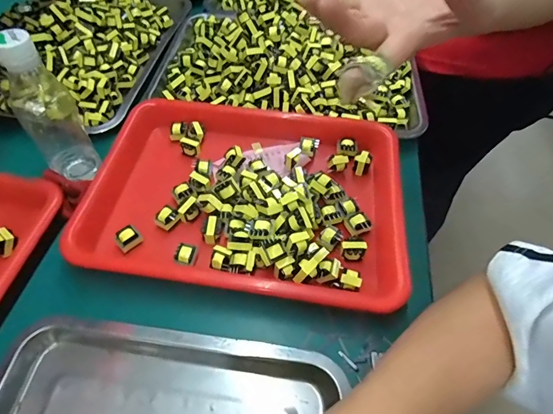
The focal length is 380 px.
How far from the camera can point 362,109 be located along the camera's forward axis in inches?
20.32

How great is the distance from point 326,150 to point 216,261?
8.85 inches

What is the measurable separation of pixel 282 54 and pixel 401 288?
33.6 centimetres

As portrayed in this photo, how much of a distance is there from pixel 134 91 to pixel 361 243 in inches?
15.29

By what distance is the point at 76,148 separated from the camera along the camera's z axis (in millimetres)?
423

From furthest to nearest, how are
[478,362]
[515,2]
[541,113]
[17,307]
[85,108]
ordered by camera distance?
[541,113]
[85,108]
[515,2]
[17,307]
[478,362]

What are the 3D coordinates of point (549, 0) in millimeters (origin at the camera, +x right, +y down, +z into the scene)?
(285, -216, 414)

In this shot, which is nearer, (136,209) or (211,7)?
(136,209)

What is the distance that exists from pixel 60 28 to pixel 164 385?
0.516 meters

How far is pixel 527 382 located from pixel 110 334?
334 millimetres

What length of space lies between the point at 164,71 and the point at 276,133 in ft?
0.684

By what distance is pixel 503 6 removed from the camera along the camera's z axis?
1.441 feet

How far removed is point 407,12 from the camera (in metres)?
0.303

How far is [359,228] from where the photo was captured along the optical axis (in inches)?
16.02

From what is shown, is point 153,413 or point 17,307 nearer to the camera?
point 153,413

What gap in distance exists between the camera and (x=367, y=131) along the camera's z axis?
48.0cm

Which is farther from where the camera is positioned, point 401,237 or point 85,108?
point 85,108

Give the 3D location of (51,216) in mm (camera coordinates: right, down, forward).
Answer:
(-235, 10, 377)

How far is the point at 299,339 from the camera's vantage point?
34.8 cm

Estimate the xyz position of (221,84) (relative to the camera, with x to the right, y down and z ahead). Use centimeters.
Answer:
(-7.8, -17.2, 52.3)

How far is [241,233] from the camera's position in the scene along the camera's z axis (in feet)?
1.245

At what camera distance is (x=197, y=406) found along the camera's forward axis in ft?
1.005

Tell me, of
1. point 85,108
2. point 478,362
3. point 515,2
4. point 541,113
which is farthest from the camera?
point 541,113
